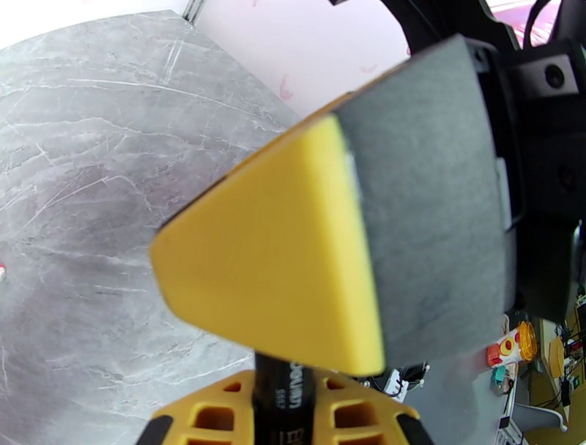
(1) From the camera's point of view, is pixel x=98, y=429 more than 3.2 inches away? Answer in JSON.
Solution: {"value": true}
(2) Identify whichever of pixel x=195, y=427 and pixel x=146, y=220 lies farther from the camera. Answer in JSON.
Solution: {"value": "pixel x=146, y=220"}
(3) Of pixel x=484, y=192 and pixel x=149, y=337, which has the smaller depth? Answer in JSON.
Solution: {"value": "pixel x=484, y=192"}
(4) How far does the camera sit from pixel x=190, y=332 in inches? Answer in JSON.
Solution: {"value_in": 10.7}
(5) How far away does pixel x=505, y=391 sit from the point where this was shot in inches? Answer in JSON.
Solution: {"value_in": 19.9}
